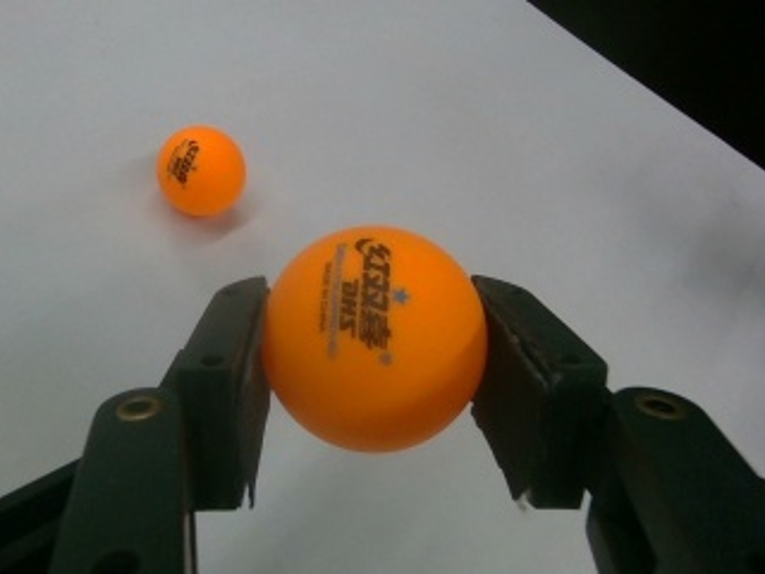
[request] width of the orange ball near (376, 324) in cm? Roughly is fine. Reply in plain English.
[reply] The orange ball near (376, 324) is approximately 3cm in width.
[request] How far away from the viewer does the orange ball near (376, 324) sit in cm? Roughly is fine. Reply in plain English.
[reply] The distance from the camera to the orange ball near (376, 324) is 7cm.
